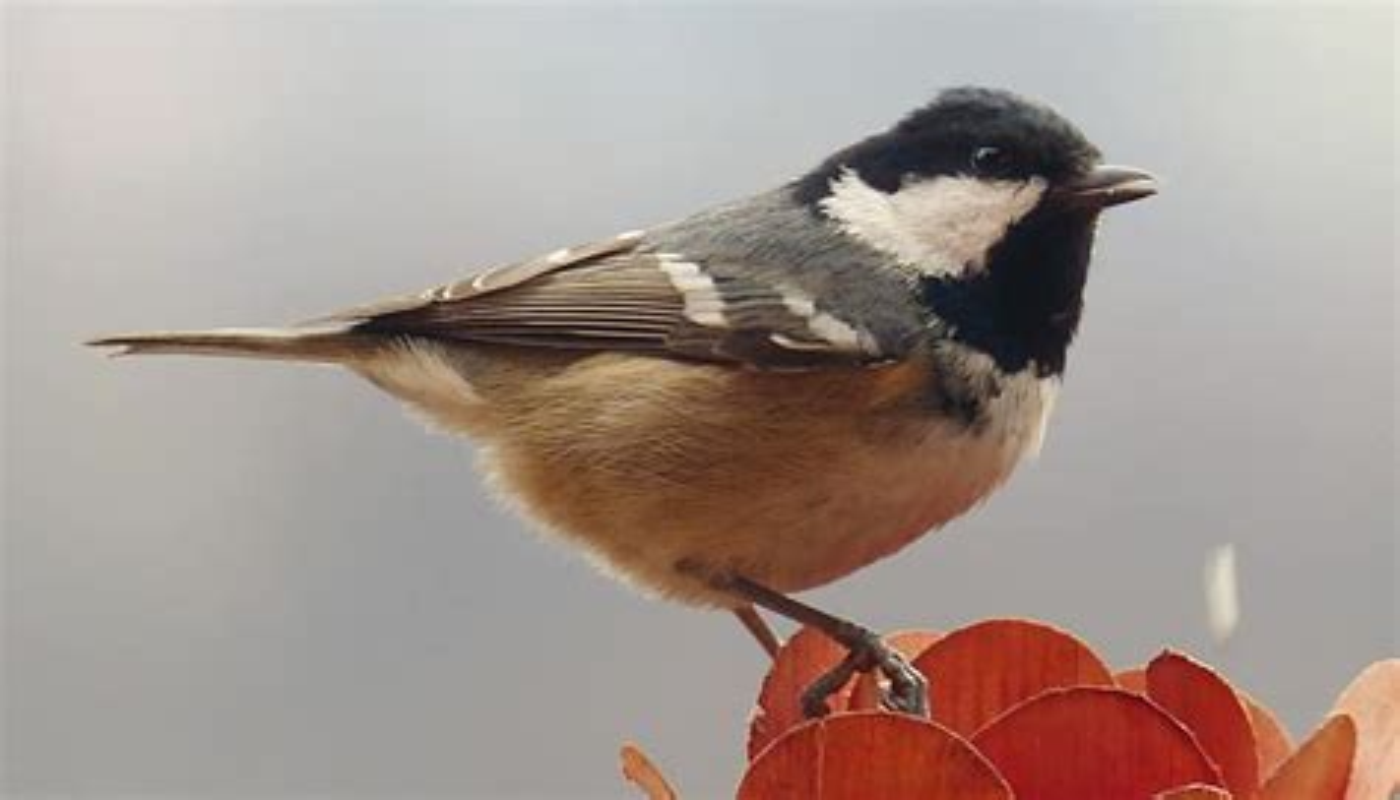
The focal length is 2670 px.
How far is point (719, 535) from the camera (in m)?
0.262
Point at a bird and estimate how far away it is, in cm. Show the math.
Pixel: (763, 361)
Edges: (90, 343), (1153, 193)
Span in pixels = √((1153 - 90)² + (343 - 193)²) = 1074 px
Real span ≈ 10.7 cm
Depth = focal length · real span / span in pixels = 2670 · 10.7 / 1074 = 26.6 cm
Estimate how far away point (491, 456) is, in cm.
28.0
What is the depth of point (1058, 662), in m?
0.218
